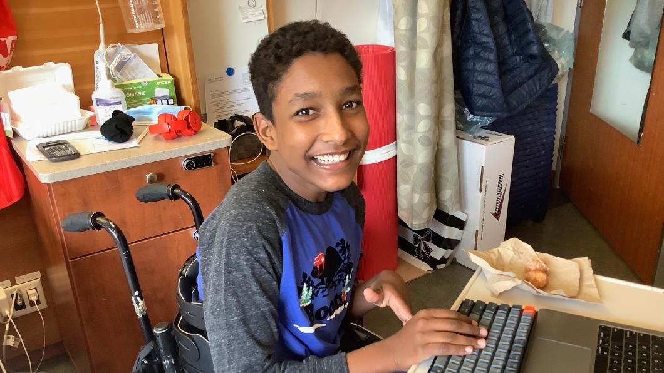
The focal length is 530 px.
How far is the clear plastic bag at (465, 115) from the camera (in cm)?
228.3
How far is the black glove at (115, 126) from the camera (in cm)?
151.1
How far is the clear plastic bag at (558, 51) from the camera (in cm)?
251.8
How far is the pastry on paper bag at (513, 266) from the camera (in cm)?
97.6
